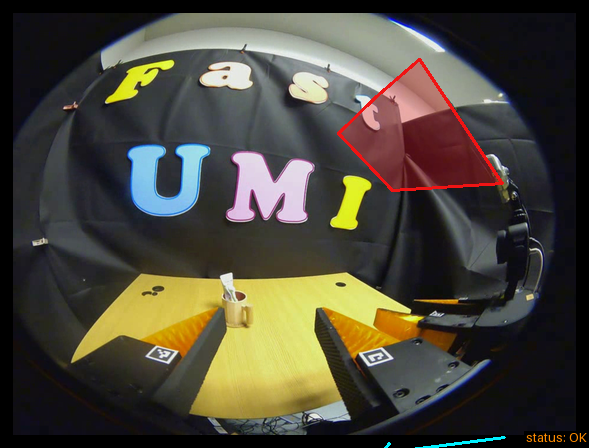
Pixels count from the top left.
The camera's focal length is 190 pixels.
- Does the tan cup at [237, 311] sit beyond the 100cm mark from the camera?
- no
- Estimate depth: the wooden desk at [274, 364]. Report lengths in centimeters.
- 32.7cm
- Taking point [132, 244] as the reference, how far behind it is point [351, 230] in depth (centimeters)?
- 39.6cm
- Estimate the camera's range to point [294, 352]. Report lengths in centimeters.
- 38.1cm
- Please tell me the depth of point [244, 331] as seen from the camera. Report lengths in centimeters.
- 45.1cm
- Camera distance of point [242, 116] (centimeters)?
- 63.5cm
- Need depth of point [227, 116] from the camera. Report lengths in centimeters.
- 61.1cm
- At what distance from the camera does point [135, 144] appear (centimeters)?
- 47.2cm
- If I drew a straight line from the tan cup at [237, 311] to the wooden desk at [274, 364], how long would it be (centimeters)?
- 20.9cm
